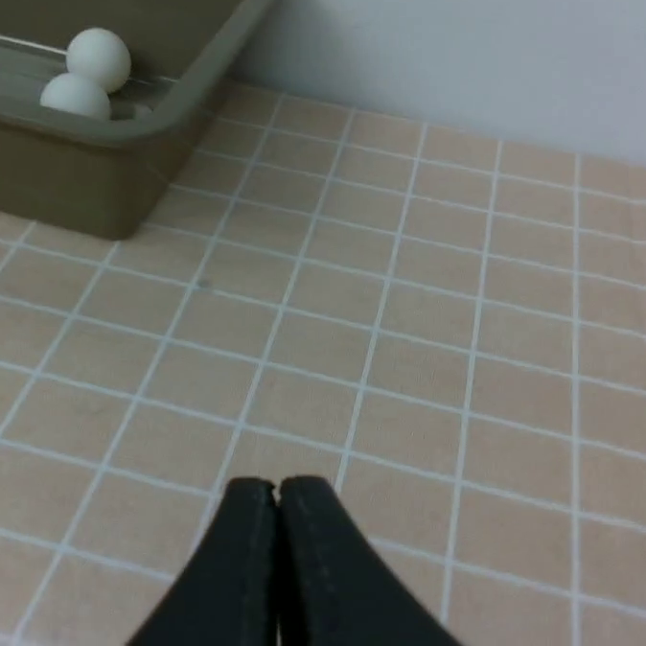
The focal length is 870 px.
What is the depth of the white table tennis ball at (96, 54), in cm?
53.2
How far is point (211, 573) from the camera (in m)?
0.089
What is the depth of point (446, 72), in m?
0.554
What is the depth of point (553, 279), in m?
0.470
